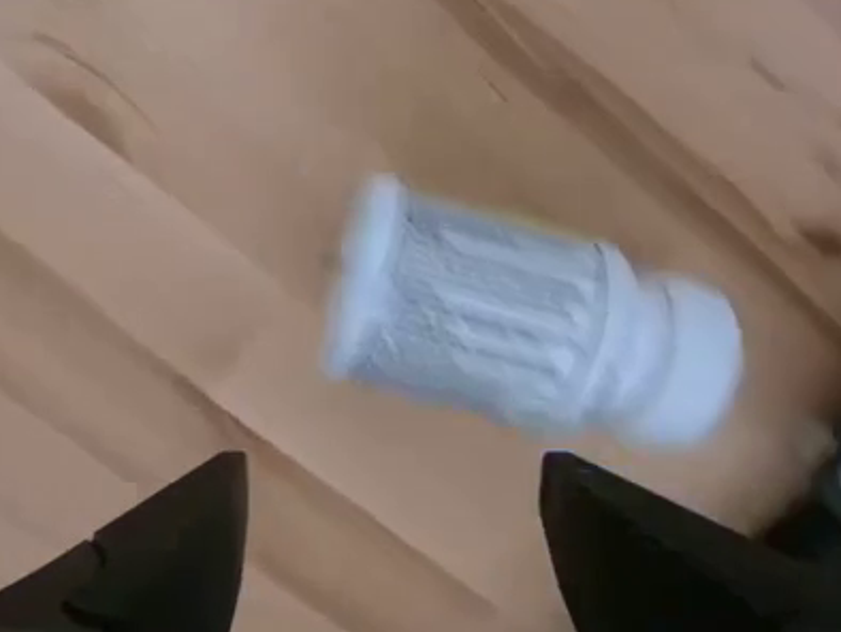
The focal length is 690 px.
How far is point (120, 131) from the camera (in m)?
0.194
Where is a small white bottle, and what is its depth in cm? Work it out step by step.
Location: (500, 319)
Endpoints: (343, 271), (738, 377)
Apparent size = √((738 - 343)² + (377 - 271)²) = 409 px
Real size ≈ 9.6 cm
Distance = focal length · real size / apparent size = 690 · 9.6 / 409 = 16.2 cm
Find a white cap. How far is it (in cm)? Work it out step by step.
Location: (686, 406)
Endpoints: (668, 445), (700, 284)
Apparent size = √((700 - 668)² + (445 - 284)²) = 164 px
Real size ≈ 3.9 cm
Distance = focal length · real size / apparent size = 690 · 3.9 / 164 = 16.4 cm
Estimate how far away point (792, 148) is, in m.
0.178
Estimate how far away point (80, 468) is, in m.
0.240
